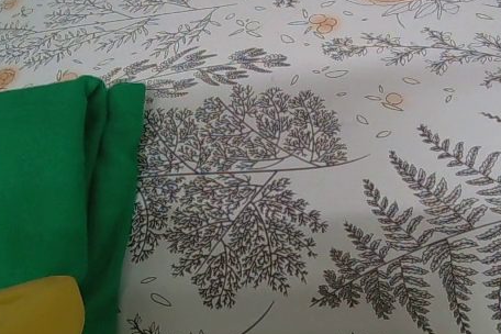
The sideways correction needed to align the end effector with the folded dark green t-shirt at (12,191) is 10.2 centimetres left.
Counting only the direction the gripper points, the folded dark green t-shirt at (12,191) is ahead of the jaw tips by 6.2 centimetres.
